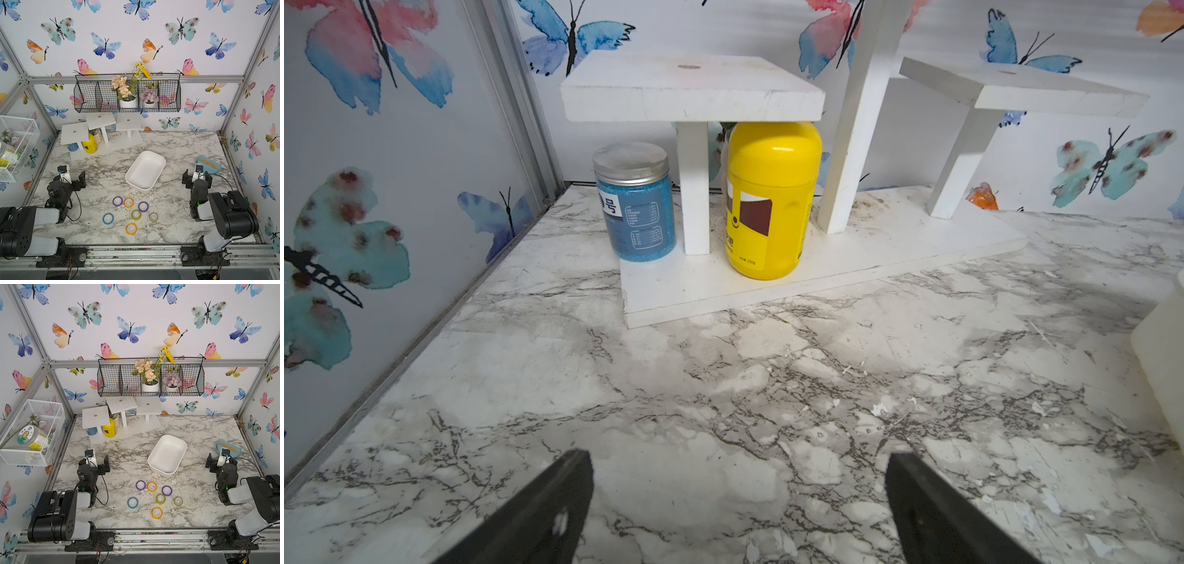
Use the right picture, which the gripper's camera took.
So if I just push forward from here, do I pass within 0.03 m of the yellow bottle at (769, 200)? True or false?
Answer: False.
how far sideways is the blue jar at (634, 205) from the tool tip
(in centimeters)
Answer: Left by 8.6 cm.
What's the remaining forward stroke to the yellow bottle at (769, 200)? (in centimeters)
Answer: 17.4 cm.
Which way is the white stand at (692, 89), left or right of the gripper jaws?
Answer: Left.
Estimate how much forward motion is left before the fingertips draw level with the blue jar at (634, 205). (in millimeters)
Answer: 200 mm.
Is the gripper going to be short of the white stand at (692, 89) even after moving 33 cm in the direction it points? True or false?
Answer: False.
